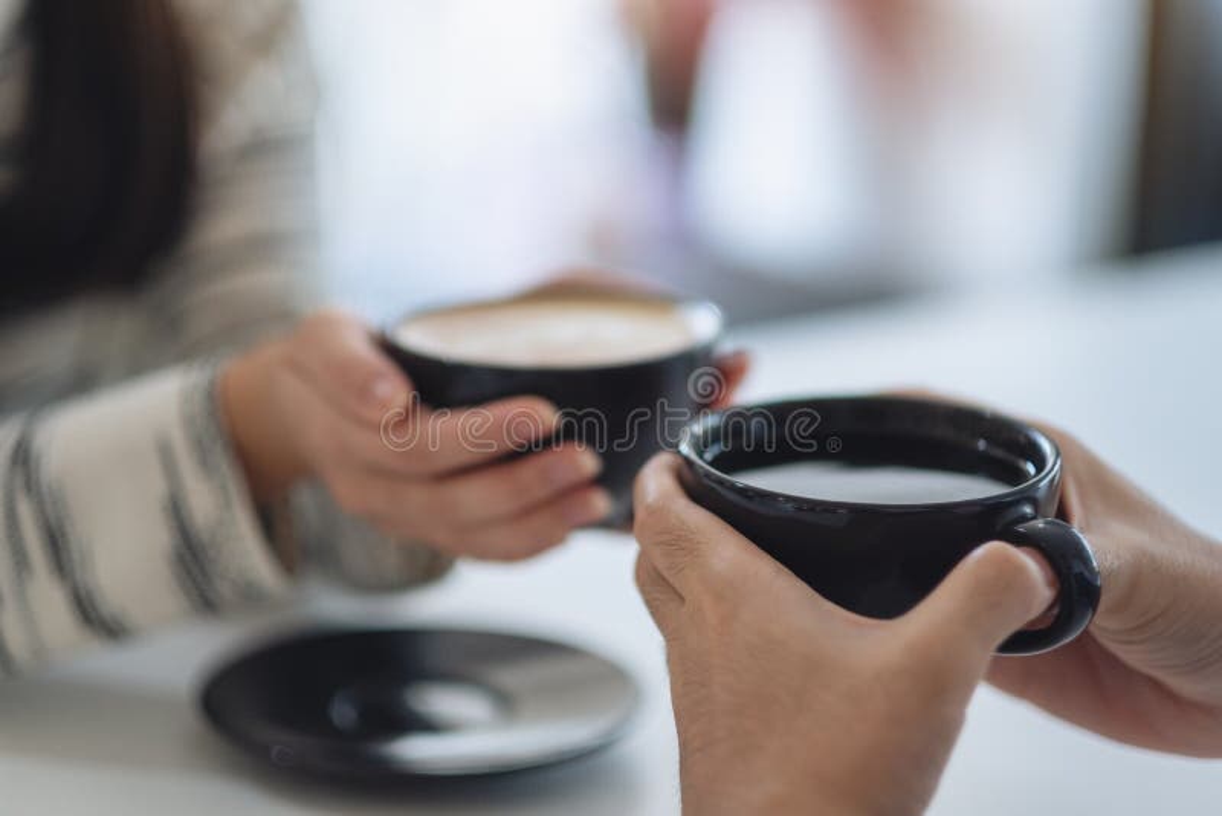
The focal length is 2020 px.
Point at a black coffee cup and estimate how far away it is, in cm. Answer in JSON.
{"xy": [892, 532], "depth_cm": 51.2}
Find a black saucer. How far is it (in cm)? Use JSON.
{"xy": [417, 703], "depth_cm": 69.5}
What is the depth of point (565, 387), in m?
0.636
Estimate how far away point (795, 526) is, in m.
0.521
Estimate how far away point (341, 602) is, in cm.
79.6
